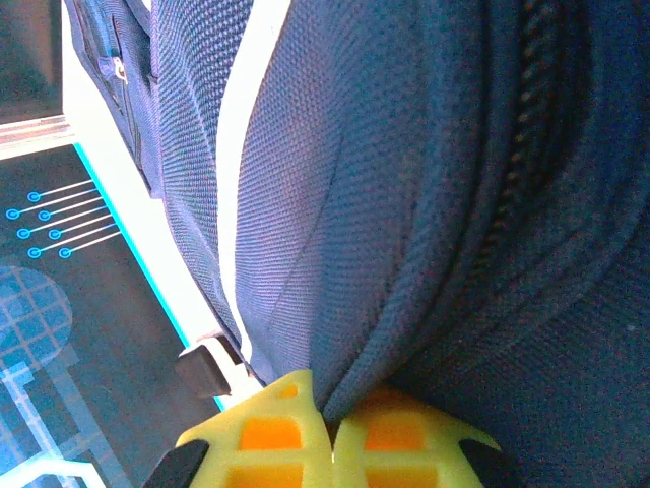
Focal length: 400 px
How much more depth does the spot at pixel [100, 386] have than the spot at pixel [418, 284] in centimeters? Roughly is fine. Write numbers in words. sixty centimetres
need distance the spot at pixel [110, 140] to the spot at pixel [418, 284]
Measure in centimeters. Roughly is fine. Write numbers in words. sixty-one centimetres
Which is farther out, the spot at pixel [110, 140] or the spot at pixel [265, 414]? the spot at pixel [110, 140]
